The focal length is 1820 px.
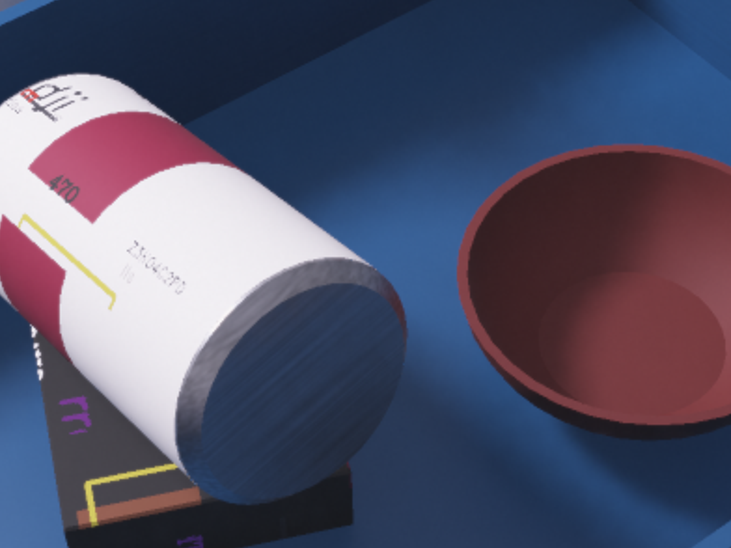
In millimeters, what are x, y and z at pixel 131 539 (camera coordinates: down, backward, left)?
(70, -476, 61)

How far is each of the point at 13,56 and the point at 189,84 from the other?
7.1cm

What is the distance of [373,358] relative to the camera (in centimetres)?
43.4

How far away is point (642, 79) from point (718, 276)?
0.097m

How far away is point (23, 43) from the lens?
1.755ft

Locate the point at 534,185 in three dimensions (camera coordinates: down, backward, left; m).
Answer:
(-0.026, -0.539, -0.050)

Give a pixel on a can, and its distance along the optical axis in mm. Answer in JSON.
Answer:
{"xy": [179, 287], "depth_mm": 415}

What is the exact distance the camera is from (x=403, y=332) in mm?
438

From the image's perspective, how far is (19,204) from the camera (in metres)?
0.459

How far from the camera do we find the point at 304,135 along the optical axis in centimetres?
59.7

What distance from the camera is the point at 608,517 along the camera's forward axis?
0.497 m

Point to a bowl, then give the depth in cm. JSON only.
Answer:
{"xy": [642, 289], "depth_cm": 54.6}

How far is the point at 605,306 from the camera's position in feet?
1.776

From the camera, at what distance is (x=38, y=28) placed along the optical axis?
535 millimetres
